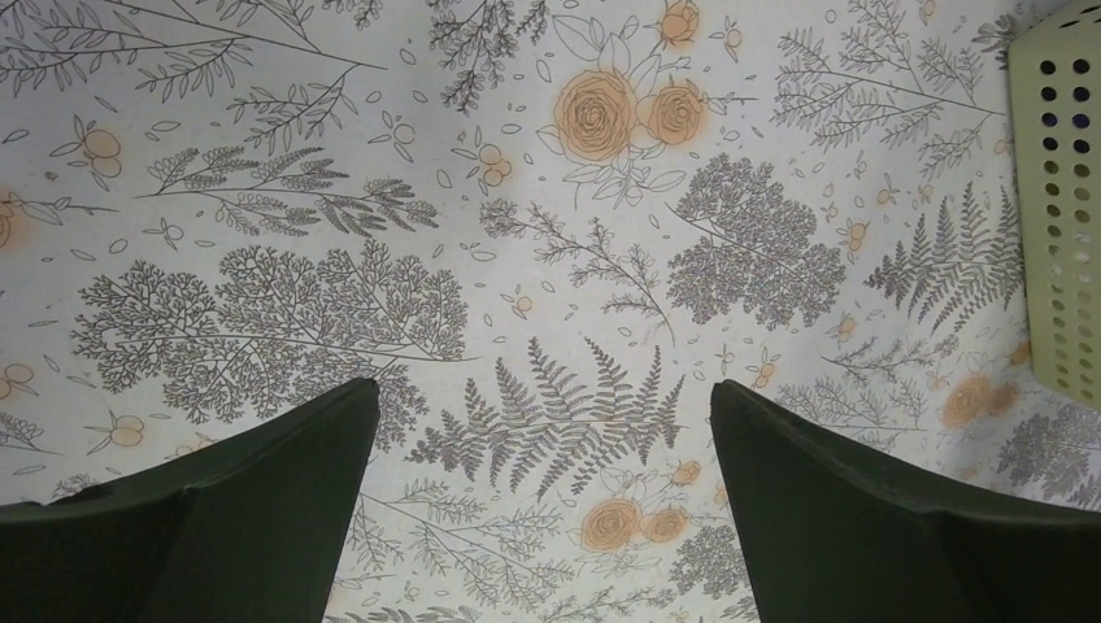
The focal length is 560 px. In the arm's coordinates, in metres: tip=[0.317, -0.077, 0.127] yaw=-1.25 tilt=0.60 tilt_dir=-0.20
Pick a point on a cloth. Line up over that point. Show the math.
Cloth: at (556, 210)
Going straight down, the gripper lands at: (462, 270)
Gap right in the image ≈ 0.045 m
Gap up in the image ≈ 0.025 m
Image right, in the arm's axes = (cos(yaw), sin(yaw)) = (cos(-1.25), sin(-1.25)) = (0.315, -0.949)
Image up, in the arm's axes = (-sin(yaw), cos(yaw)) = (0.949, 0.315)
Move = gap right × image right + gap up × image up = 0.045 × (0.315, -0.949) + 0.025 × (0.949, 0.315) = (0.038, -0.035) m
Goal = tip + move = (0.317, -0.077) + (0.038, -0.035) = (0.355, -0.112) m
Length of the move = √(0.038² + (-0.035)²) = 0.052 m
Lined up before the move (within 0.02 m)? 0.052 ≥ 0.02, so no
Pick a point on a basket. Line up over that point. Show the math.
Basket: at (1057, 51)
Going straight down, the gripper lands at: (462, 270)
Gap right in the image ≈ 0.319 m
Gap up in the image ≈ 0.101 m
Image right, in the arm's axes = (cos(yaw), sin(yaw)) = (cos(-1.25), sin(-1.25)) = (0.315, -0.949)
Image up, in the arm's axes = (-sin(yaw), cos(yaw)) = (0.949, 0.315)
Move = gap right × image right + gap up × image up = 0.319 × (0.315, -0.949) + 0.101 × (0.949, 0.315) = (0.196, -0.271) m
Goal = tip + move = (0.317, -0.077) + (0.196, -0.271) = (0.513, -0.348) m
Length of the move = √(0.196² + (-0.271)²) = 0.334 m
Lined up before the move (within 0.02 m)? 0.334 ≥ 0.02, so no
